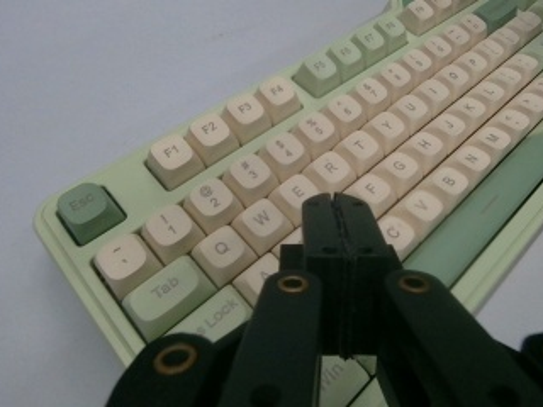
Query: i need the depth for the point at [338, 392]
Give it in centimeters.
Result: 11.0 cm
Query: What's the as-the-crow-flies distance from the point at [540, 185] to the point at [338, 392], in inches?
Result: 5.1 in
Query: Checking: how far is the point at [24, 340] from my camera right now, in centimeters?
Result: 15.0 cm
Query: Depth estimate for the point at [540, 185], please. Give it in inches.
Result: 6.2 in
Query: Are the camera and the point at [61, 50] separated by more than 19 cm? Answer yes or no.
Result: Yes
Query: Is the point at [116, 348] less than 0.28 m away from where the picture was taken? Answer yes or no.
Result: Yes
